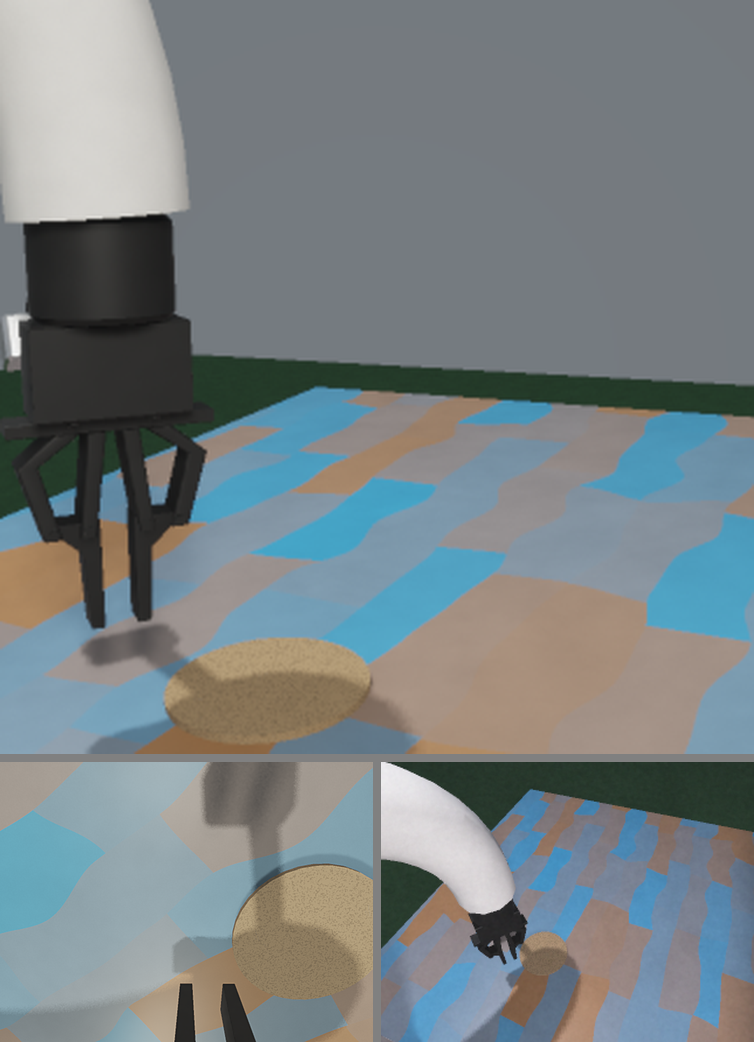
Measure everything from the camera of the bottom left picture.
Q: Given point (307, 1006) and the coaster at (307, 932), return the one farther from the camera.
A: point (307, 1006)
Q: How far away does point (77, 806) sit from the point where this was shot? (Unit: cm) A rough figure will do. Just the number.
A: 15
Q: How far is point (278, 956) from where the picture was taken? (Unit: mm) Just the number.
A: 176
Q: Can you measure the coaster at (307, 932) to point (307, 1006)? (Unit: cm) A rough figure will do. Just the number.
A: 7
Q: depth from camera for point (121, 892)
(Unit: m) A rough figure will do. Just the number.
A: 0.17
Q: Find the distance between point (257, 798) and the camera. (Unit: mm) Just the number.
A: 142
